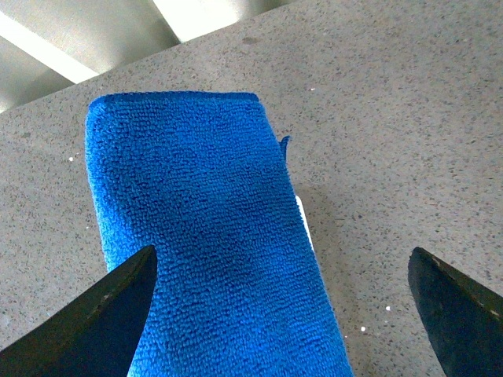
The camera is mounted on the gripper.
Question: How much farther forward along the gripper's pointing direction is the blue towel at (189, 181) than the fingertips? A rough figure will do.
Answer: Approx. 5 cm

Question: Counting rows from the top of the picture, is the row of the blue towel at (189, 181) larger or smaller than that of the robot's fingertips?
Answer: Smaller

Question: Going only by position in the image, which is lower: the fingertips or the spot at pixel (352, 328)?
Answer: The spot at pixel (352, 328)

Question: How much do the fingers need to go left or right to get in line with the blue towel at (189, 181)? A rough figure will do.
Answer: Left 4 cm

